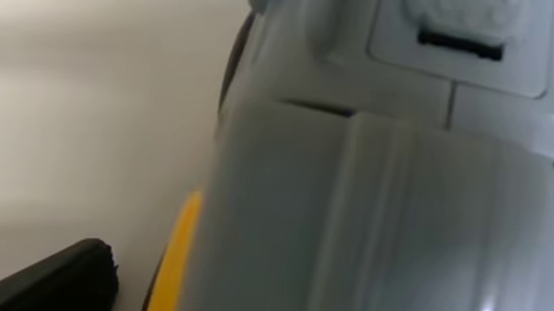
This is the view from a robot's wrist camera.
### So how far away from us is pixel (67, 290) in this picture, in centimeters? Round it.
about 9 cm

### Camera distance of pixel (180, 65), in centimeters? Round it.
about 12 cm

### Any idea how far pixel (159, 243) is from pixel (183, 88), in centimeters? Round it.
about 3 cm

### Under 20 cm from the camera, pixel (159, 243)? True or false?
true

### i need the depth for pixel (120, 255)
I need it in centimeters. Round it.
about 10 cm

### How far off is pixel (140, 208) from whoever took this picture, in centimeters? Round it.
about 11 cm

### the depth at pixel (183, 115), in centimeters? Round it.
about 11 cm

